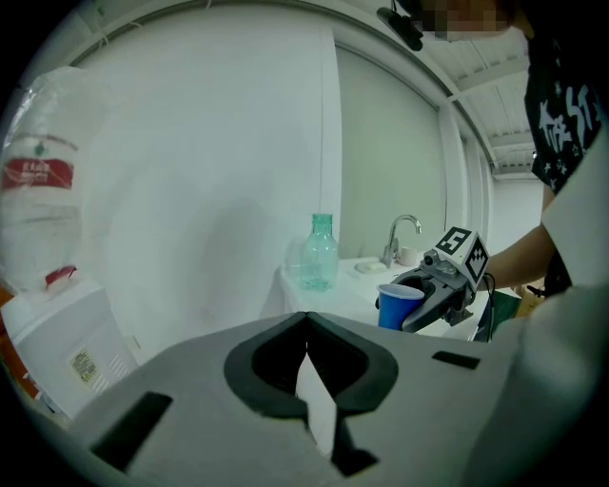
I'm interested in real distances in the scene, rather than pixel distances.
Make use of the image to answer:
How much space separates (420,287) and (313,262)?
0.290m

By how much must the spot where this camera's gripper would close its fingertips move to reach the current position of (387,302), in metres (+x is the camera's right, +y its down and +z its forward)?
(0.110, 0.034, 0.070)

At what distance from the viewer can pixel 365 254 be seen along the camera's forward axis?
0.847 meters

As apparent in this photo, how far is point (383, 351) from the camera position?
0.160 feet

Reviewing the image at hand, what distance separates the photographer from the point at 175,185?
0.394m

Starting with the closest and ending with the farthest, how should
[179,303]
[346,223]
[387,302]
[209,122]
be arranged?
1. [387,302]
2. [209,122]
3. [179,303]
4. [346,223]

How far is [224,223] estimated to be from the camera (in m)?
0.468

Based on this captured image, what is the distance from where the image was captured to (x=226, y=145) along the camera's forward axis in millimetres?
428

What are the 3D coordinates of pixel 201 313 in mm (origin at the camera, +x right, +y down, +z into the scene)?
(-424, 293, 476)

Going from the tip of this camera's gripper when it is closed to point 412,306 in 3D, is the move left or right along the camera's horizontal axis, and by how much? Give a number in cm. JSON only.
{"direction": "right", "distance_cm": 14.1}

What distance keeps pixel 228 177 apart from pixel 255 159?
0.382 ft

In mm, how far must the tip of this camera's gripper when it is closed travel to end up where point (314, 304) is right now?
275

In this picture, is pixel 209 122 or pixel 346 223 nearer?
pixel 209 122

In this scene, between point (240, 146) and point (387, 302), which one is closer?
point (387, 302)

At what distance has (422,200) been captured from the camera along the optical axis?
3.311ft

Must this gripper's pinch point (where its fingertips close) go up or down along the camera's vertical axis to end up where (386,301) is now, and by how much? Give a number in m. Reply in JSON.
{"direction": "down", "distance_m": 0.033}

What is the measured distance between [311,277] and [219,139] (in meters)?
0.596

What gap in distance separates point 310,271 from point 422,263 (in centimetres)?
30.5

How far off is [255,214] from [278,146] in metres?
0.274

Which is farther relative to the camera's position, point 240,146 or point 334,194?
point 334,194

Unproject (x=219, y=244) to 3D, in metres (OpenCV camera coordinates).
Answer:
(-0.309, 0.011, 0.473)

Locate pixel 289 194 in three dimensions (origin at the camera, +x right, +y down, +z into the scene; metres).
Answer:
(-0.058, -0.179, 0.522)

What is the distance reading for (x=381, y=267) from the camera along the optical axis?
57.6 cm

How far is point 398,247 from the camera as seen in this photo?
668mm

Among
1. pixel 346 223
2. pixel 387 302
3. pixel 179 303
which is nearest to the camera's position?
pixel 387 302

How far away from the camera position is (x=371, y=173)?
0.801m

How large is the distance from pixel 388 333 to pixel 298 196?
524 millimetres
